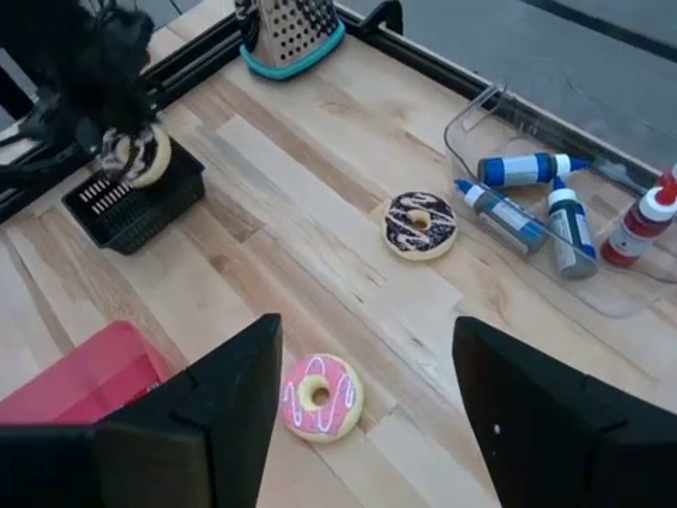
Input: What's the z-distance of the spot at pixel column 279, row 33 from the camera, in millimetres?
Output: The spot at pixel column 279, row 33 sits about 640 mm away.
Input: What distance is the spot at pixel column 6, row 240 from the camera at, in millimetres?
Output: About 616 mm.
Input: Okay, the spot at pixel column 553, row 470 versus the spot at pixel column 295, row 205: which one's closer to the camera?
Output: That would be the spot at pixel column 553, row 470.
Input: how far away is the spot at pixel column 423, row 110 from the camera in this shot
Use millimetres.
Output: 631 mm or so.
